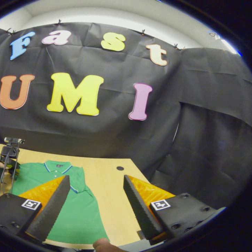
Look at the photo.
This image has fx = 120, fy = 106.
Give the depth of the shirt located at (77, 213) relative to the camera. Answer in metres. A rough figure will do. 0.27 meters.
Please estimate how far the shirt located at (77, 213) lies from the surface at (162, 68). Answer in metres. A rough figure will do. 1.24 meters.
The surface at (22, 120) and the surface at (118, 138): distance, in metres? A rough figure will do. 0.74 meters.
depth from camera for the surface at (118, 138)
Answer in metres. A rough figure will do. 0.83 meters.
